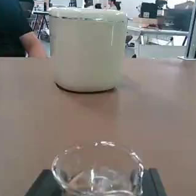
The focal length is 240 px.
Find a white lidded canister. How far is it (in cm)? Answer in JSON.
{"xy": [88, 47], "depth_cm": 38.7}
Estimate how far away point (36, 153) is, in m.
0.240
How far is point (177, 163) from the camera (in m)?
0.245
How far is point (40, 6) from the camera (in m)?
5.781
